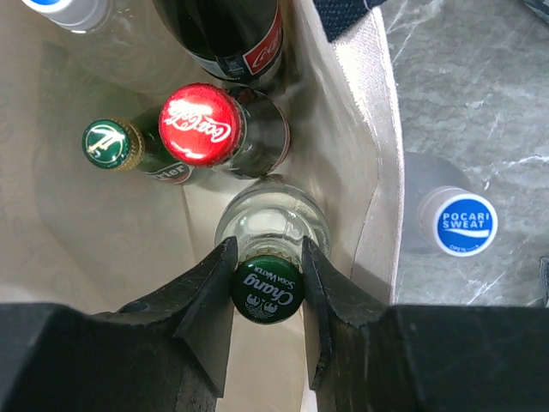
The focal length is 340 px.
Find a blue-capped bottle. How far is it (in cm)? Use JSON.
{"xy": [449, 219], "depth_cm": 15.0}
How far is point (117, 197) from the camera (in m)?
0.284
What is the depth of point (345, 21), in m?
0.100
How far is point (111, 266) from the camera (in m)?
0.266
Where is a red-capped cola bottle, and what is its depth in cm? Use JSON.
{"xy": [233, 36], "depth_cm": 16.1}
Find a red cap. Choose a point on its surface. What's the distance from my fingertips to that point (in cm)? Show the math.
Where the fingertips would meet: pixel (268, 246), depth ≈ 14.9 cm
Red cap: pixel (201, 122), depth ≈ 10.8 cm
Forward = object depth − fingertip depth = 10.8 − 14.9 = -4.1 cm
Right of the fingertips ≈ -2.0 cm
Down from the fingertips ≈ -4.5 cm
Total distance = √(forward² + right² + down²) = √((-4.1)² + (-2.0)² + (-4.5)²) = 6.4 cm
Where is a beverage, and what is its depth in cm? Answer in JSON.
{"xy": [269, 216], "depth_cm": 15.9}
